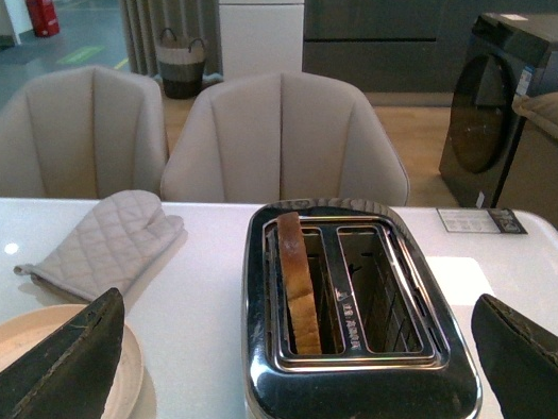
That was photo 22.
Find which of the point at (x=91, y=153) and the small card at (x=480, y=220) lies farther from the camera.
point at (x=91, y=153)
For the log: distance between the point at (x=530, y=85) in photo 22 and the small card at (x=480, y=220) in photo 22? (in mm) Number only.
1111
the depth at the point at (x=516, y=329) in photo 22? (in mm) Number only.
87
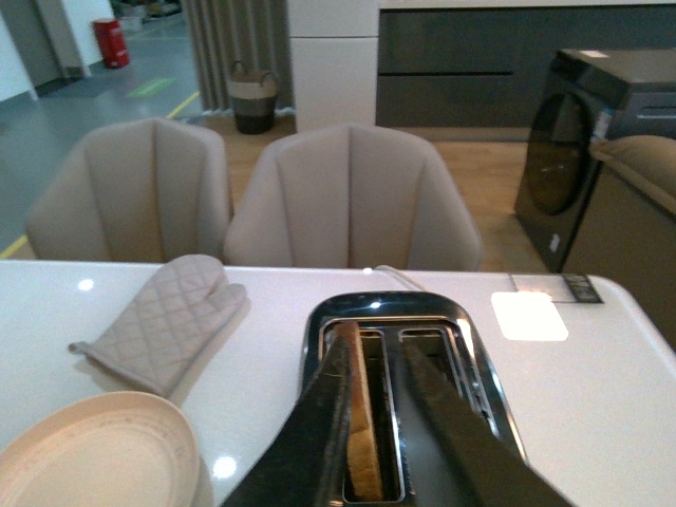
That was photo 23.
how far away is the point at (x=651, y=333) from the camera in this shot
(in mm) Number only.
622
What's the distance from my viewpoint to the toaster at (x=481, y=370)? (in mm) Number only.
333
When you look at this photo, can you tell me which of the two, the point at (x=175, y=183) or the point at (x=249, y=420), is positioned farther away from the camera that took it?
point at (x=175, y=183)
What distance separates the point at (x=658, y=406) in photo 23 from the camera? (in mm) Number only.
525
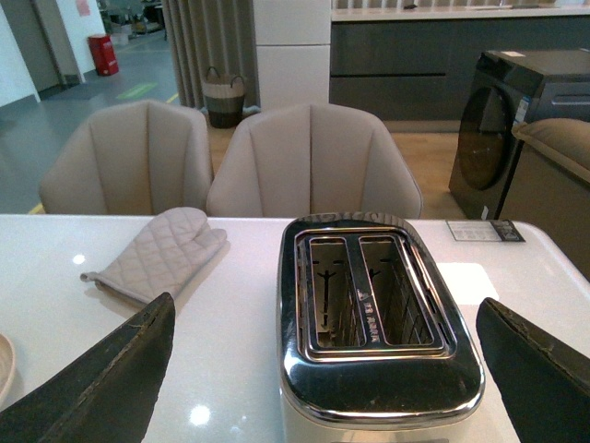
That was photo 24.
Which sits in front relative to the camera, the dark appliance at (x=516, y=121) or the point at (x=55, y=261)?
point at (x=55, y=261)
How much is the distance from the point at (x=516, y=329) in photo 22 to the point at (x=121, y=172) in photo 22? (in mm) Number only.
971
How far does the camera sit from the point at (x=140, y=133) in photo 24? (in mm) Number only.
975
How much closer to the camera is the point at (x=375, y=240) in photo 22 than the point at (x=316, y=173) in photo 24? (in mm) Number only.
519
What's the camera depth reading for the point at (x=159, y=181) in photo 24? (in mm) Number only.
994
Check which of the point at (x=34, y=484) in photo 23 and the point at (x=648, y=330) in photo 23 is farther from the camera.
point at (x=648, y=330) in photo 23
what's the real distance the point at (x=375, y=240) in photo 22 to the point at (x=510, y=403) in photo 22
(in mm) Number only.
322
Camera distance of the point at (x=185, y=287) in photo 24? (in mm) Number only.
612
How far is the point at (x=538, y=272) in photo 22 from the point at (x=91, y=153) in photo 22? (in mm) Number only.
934
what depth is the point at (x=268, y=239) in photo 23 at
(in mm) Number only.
839
